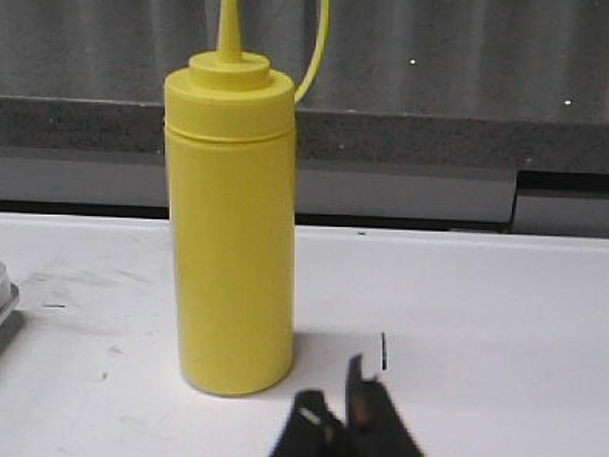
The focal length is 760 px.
depth check: the surface at column 215, row 270 vs the surface at column 600, row 255, which is farther
The surface at column 600, row 255 is the farther one.
In the actual world, the surface at column 582, row 193 is how far from the surface at column 387, row 238? Roughly is fine.
That's roughly 16 cm.
Which is further off, the surface at column 219, row 243 or the surface at column 582, row 193?
The surface at column 582, row 193.
Compute the depth of the surface at column 326, row 341 in camera coordinates. Roughly is fine.
It's about 46 cm away.
the depth at the surface at column 238, row 198? Roughly is fine.
Maybe 35 cm.
